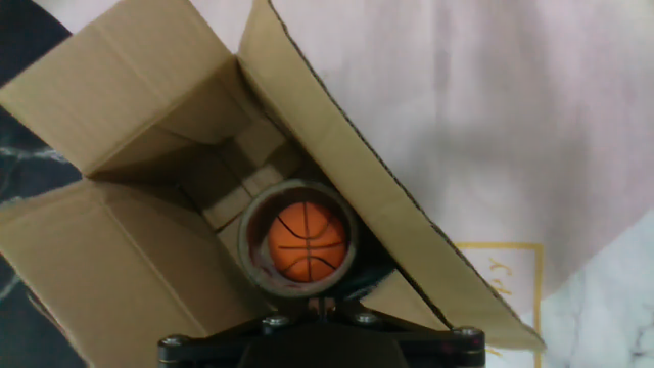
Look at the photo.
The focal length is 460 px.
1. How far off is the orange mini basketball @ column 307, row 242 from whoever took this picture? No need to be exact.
From the viewpoint of this photo, the orange mini basketball @ column 307, row 242 is 325 mm away.
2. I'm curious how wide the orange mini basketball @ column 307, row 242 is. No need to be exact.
The orange mini basketball @ column 307, row 242 is roughly 55 mm across.
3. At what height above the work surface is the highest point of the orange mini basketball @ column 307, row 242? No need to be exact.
Measured up from the work surface, the highest point of the orange mini basketball @ column 307, row 242 is at 59 mm.
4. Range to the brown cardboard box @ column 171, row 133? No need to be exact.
The depth of the brown cardboard box @ column 171, row 133 is 280 mm.
